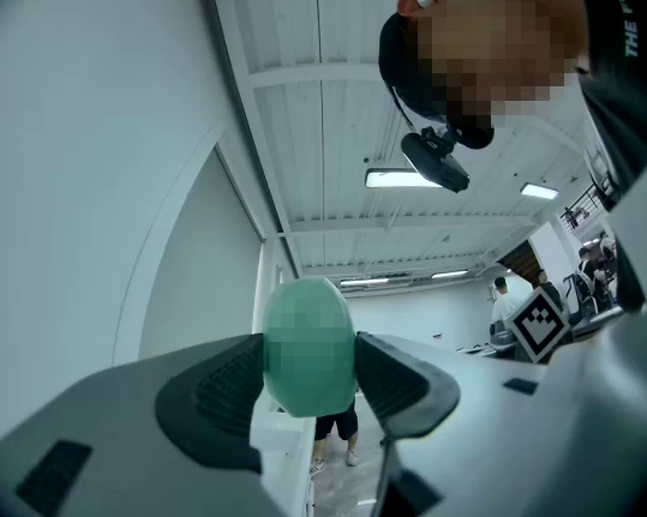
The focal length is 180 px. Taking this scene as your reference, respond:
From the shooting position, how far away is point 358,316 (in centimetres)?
480.3

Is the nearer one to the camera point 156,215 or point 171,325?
point 156,215

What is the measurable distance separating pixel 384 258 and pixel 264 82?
368.6 cm

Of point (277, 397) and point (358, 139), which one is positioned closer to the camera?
point (277, 397)

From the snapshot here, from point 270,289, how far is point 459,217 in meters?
3.122

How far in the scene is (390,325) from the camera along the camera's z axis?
4.656 m

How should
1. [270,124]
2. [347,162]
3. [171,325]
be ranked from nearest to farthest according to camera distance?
[171,325]
[270,124]
[347,162]

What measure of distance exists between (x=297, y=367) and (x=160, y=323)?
0.957m

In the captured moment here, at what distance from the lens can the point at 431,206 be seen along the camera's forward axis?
8.085 feet

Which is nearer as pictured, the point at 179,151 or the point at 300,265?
the point at 179,151

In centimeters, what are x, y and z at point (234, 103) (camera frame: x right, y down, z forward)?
(-67.6, -120.4, 104.0)

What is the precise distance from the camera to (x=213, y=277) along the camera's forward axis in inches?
45.30

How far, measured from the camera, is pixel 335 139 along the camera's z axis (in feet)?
4.959

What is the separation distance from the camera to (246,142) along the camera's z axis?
4.405 feet

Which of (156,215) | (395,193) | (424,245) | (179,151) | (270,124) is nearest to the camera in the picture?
(156,215)

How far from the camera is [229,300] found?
1375 millimetres

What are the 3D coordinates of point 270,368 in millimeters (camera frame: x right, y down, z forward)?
(-29, 63, 92)

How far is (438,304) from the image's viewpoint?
489.3 cm

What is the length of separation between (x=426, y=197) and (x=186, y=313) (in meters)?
2.865

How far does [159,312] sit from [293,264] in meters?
3.184

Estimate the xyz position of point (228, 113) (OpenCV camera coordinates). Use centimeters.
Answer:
(-66.2, -103.1, 96.8)

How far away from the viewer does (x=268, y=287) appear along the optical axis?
2085 millimetres

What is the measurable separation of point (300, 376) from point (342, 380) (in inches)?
0.91
